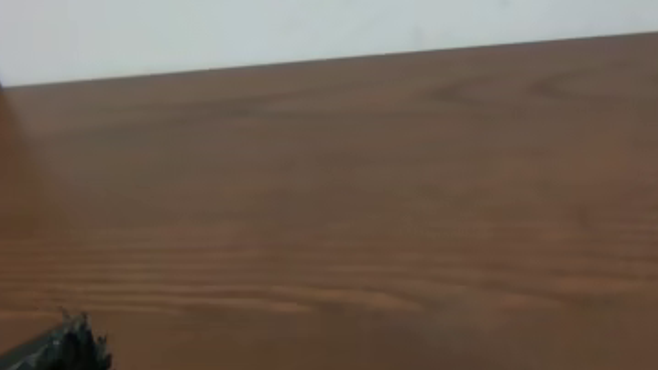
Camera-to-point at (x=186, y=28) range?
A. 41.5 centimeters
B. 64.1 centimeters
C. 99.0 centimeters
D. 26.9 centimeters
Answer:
B
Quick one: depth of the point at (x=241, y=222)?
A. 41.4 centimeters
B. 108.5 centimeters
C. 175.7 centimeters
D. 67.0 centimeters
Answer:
A
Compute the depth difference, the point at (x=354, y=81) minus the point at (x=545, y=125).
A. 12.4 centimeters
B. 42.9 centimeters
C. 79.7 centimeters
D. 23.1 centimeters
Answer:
A
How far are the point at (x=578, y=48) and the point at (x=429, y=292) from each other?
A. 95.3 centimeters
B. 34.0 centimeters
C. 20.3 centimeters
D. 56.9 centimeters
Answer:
B
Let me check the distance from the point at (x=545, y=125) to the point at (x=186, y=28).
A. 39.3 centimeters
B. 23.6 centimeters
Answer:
A
